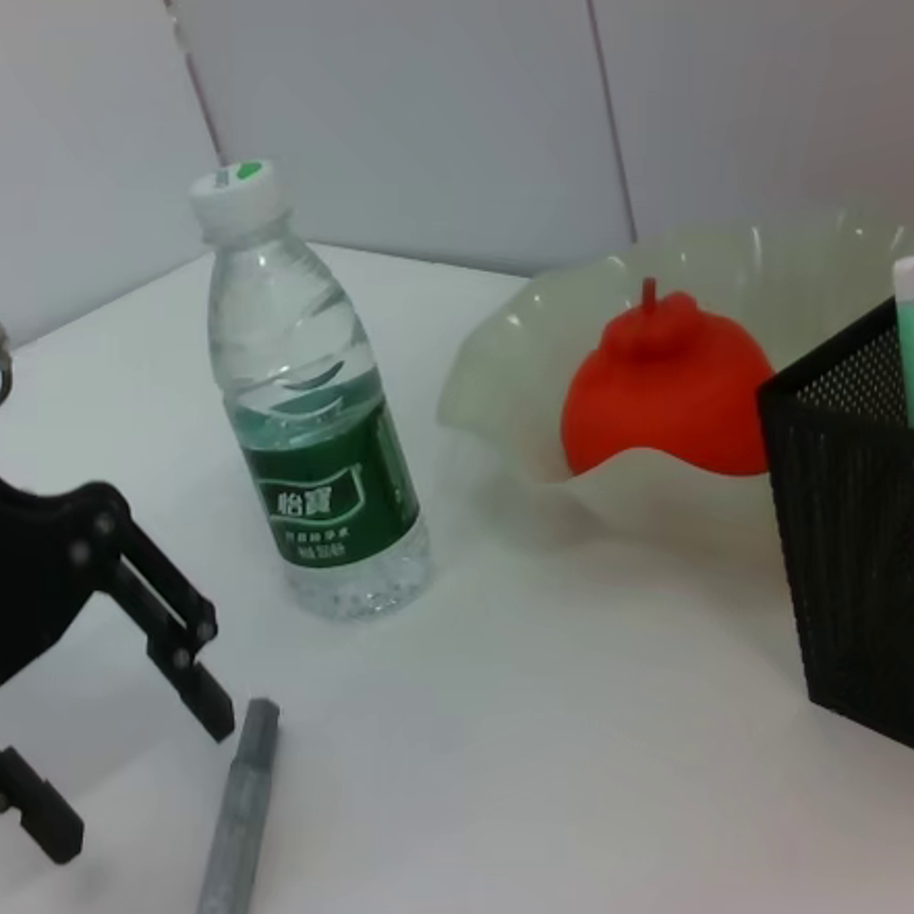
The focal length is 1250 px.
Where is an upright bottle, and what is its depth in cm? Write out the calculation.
Position in the image: (307, 430)
Edge pixels: (227, 166), (377, 614)
Span in pixels = √((377 − 227)² + (614 − 166)²) = 472 px
Real span ≈ 17.9 cm
Distance from the camera = focal length × real span ÷ span in pixels = 1250 × 17.9 ÷ 472 = 47.4 cm
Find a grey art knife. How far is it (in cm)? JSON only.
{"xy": [239, 813], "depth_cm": 40.3}
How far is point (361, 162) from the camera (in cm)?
83.8
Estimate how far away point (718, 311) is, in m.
0.575
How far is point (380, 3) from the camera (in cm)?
74.3
